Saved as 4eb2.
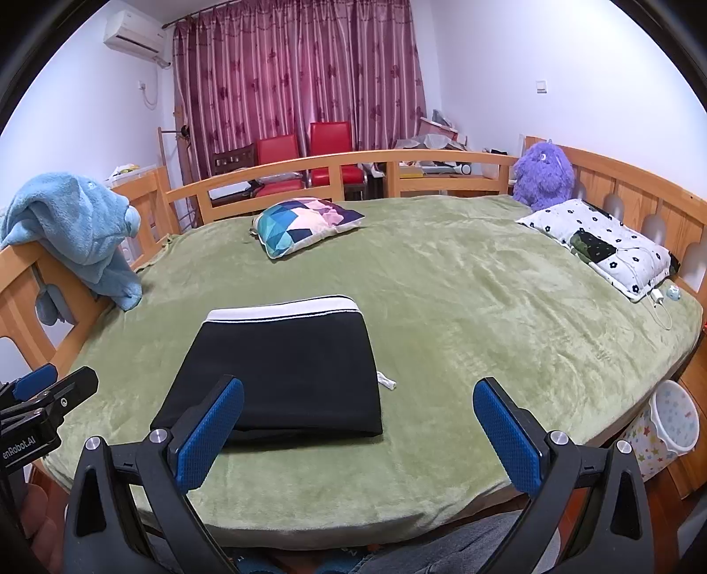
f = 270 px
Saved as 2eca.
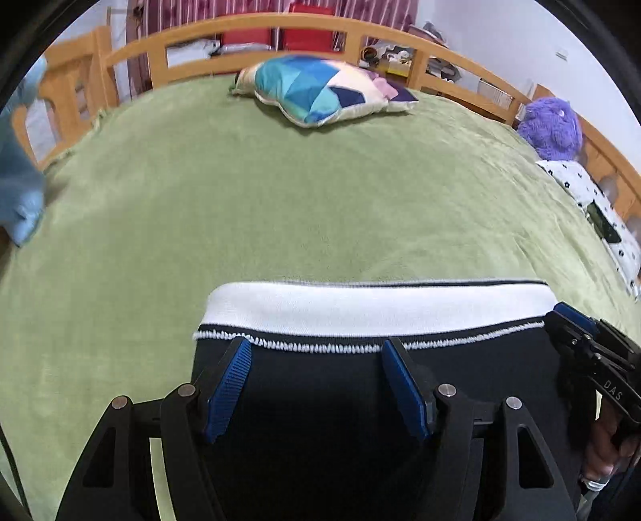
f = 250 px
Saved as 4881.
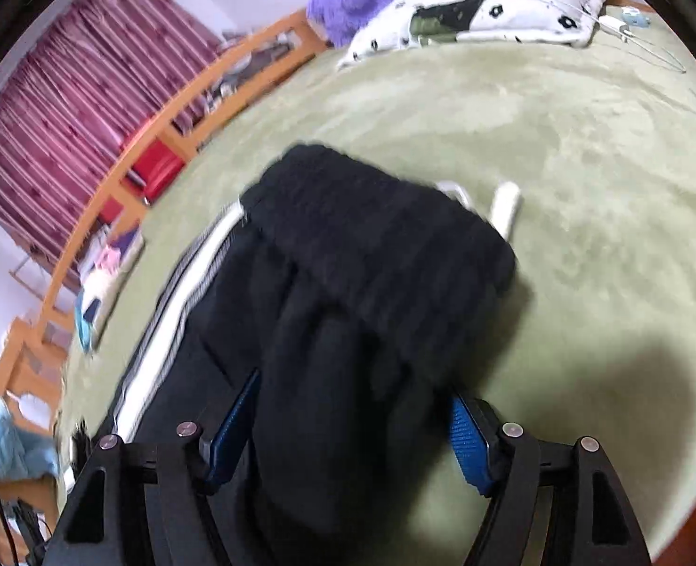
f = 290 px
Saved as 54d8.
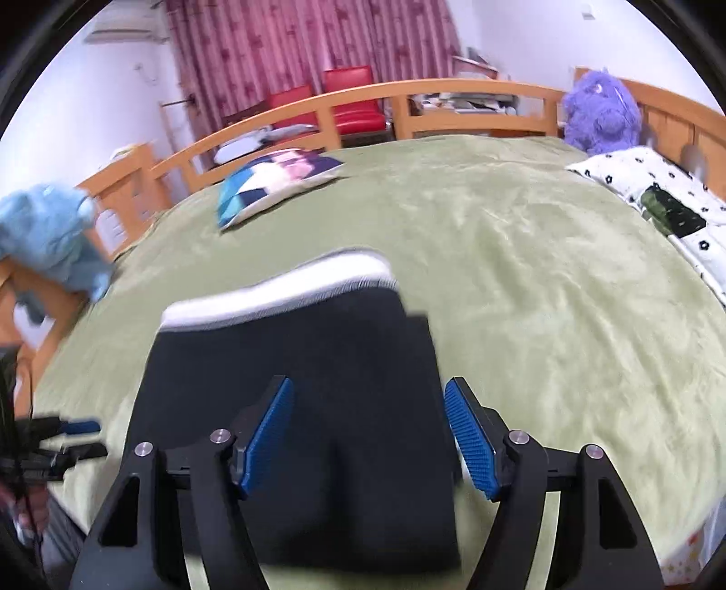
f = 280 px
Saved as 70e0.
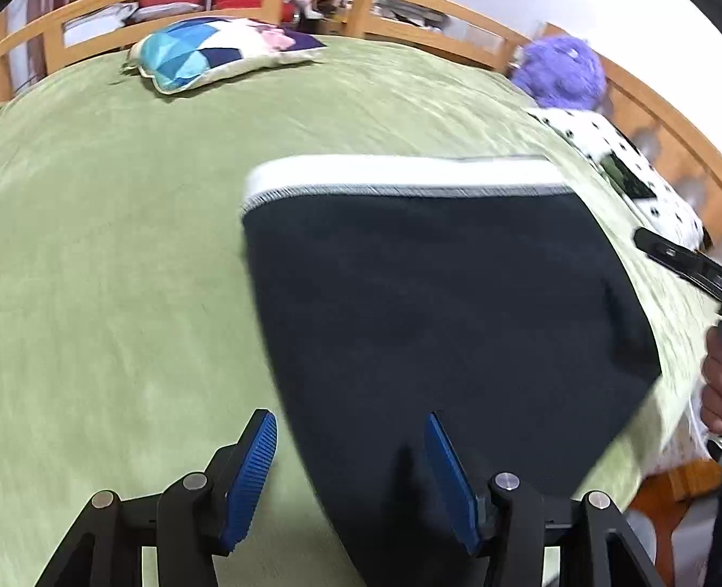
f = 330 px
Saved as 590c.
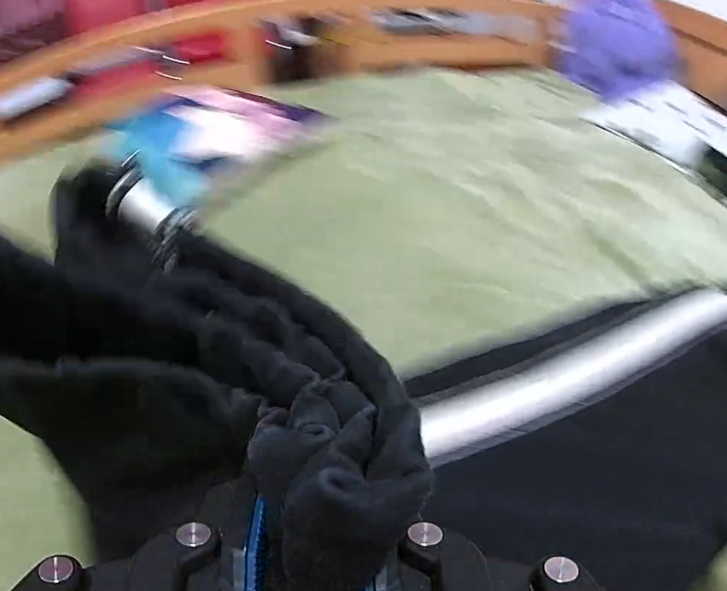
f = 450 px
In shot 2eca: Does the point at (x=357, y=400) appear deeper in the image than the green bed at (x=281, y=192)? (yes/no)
no
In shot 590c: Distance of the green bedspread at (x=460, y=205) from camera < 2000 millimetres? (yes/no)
yes
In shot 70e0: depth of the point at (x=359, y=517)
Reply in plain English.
Maybe 134 millimetres.
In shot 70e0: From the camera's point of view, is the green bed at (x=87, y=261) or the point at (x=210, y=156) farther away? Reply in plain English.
The point at (x=210, y=156), I'd say.
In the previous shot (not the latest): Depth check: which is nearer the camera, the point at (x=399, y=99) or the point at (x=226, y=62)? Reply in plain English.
The point at (x=226, y=62) is closest.
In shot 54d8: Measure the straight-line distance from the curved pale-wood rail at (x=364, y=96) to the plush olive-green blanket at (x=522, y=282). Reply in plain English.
Roughly 884 millimetres.
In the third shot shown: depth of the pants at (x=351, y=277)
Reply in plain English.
88 millimetres from the camera.
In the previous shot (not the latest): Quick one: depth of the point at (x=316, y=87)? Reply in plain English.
489 millimetres.
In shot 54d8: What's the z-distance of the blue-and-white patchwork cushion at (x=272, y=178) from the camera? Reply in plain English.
Looks like 614 millimetres.
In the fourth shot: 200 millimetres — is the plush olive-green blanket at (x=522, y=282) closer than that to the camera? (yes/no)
no
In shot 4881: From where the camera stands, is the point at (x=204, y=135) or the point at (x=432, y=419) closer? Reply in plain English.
Pretty sure it's the point at (x=432, y=419).
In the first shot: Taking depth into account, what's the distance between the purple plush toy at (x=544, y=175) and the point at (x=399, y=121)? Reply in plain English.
About 1699 millimetres, straight-line.
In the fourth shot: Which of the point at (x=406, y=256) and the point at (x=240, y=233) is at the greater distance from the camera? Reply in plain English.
It would be the point at (x=240, y=233).
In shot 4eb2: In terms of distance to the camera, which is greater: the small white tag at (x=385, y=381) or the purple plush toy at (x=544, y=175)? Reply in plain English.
The purple plush toy is farther.
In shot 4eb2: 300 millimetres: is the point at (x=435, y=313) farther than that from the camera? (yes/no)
yes
